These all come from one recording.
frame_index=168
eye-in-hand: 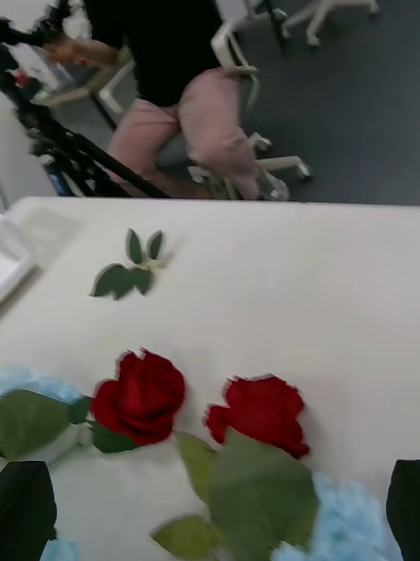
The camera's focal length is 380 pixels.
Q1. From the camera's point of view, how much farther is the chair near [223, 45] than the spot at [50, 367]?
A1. 728 mm

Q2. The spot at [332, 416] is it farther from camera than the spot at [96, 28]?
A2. nope

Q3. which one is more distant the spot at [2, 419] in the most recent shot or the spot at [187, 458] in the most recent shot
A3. the spot at [2, 419] in the most recent shot

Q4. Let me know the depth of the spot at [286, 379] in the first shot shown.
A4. 368 mm

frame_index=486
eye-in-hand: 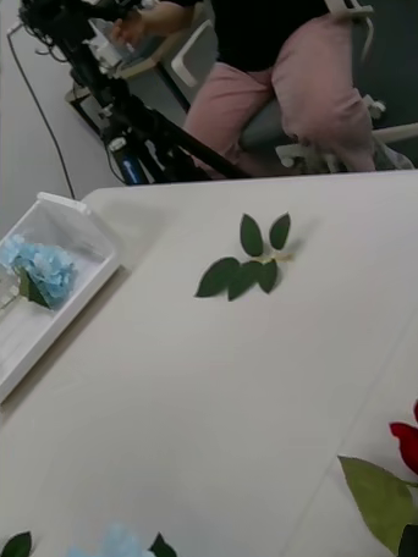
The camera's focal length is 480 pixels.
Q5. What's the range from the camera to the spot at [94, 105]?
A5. 2426 mm

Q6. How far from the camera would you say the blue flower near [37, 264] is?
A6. 811 mm

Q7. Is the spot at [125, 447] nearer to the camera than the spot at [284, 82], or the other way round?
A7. the spot at [125, 447]

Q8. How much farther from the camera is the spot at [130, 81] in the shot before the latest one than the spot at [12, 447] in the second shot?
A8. 1009 mm

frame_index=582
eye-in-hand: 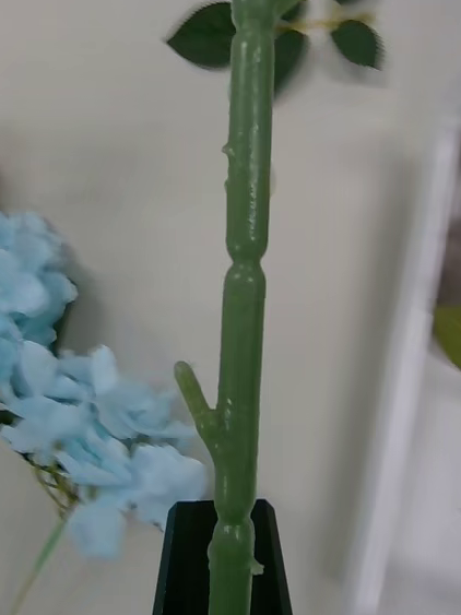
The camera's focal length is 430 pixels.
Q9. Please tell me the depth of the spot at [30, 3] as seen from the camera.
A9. 350 mm

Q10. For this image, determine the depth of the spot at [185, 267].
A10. 314 mm

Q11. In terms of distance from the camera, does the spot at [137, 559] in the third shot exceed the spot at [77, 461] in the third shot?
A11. yep

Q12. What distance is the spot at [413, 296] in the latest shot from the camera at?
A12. 246 mm

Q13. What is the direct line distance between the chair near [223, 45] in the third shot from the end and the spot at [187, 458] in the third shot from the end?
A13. 1329 mm

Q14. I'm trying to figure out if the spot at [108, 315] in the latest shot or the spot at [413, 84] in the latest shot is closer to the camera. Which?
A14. the spot at [413, 84] in the latest shot

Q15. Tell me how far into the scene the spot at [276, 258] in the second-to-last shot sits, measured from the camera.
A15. 581 mm

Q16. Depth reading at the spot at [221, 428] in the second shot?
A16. 463 mm

